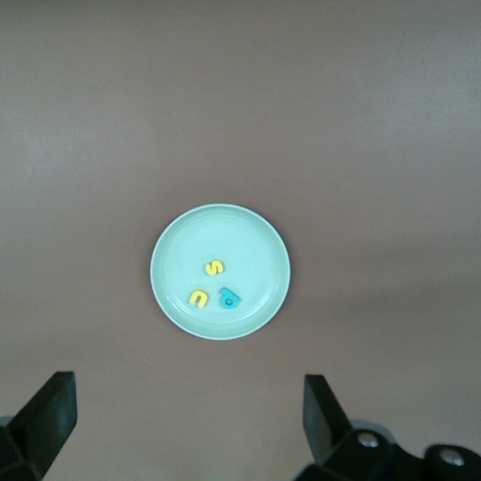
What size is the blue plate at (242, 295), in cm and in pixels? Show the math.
True size ≈ 19.9 cm
Opposite edges: (150, 272), (290, 272)
Size in pixels = 290 - 150 = 140 px
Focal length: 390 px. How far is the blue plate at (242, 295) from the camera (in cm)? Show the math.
Distance from the camera = focal length * true size / size in pixels = 390 * 19.9 / 140 = 55.4 cm
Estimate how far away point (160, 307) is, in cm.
55.8
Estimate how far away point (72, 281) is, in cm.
58.5
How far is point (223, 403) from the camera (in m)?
0.608
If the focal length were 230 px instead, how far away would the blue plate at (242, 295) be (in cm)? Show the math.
Distance from the camera = focal length * true size / size in pixels = 230 * 19.9 / 140 = 32.7 cm
